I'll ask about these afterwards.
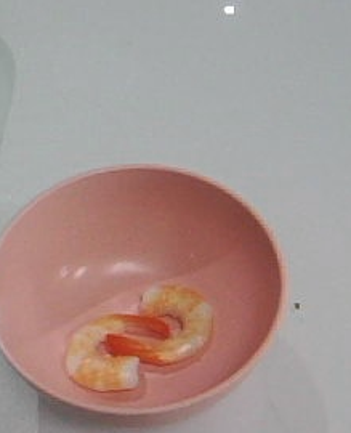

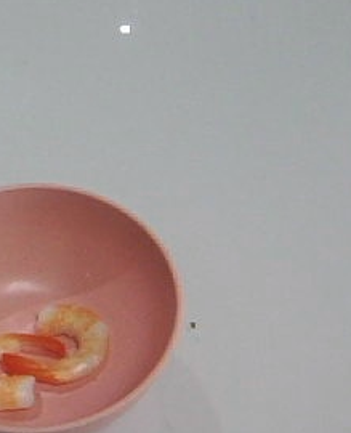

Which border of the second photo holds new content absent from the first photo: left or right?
right
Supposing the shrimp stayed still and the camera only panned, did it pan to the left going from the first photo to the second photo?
no
